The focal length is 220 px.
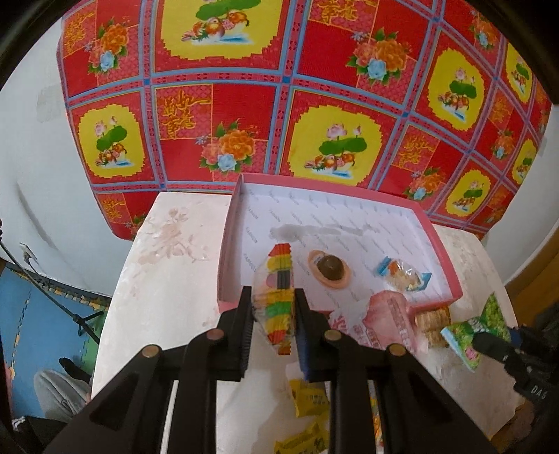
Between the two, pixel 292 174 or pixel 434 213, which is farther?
pixel 434 213

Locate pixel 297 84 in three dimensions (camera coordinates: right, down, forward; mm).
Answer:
(27, -156, 176)

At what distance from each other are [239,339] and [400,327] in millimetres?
105

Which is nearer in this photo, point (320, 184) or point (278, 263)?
point (278, 263)

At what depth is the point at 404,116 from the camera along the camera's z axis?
19.0cm

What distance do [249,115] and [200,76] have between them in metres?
0.069

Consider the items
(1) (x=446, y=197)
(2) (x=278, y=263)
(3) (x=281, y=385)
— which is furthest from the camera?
(1) (x=446, y=197)

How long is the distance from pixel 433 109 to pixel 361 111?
0.354 ft

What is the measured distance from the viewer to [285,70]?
163mm

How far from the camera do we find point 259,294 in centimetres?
10.3

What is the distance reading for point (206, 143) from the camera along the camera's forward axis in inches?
8.76

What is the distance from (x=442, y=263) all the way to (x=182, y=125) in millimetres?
370

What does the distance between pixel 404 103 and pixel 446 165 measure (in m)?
0.133

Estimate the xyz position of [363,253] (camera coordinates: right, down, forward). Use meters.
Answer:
(0.112, 0.018, 0.239)

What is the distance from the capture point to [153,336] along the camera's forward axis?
147mm

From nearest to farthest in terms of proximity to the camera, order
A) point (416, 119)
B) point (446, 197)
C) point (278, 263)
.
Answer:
point (278, 263) → point (416, 119) → point (446, 197)

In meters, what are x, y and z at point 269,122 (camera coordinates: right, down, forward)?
(-0.001, -0.126, 0.208)

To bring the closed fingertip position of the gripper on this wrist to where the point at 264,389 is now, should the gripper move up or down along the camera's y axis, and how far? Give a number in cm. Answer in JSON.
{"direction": "down", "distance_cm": 8.2}

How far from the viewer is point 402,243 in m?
0.260

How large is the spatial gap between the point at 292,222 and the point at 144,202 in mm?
222

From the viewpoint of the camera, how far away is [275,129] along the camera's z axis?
0.215 meters

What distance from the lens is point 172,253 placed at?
20.4 cm

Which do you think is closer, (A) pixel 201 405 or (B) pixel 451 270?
(A) pixel 201 405

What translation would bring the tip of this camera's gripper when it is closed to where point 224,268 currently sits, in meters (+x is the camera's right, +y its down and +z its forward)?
(-0.040, -0.009, 0.049)

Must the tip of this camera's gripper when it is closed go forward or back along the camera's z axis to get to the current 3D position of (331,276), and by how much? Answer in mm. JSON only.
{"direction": "forward", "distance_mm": 74}

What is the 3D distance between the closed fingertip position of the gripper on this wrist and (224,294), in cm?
5.5

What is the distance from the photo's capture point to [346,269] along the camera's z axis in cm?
21.7
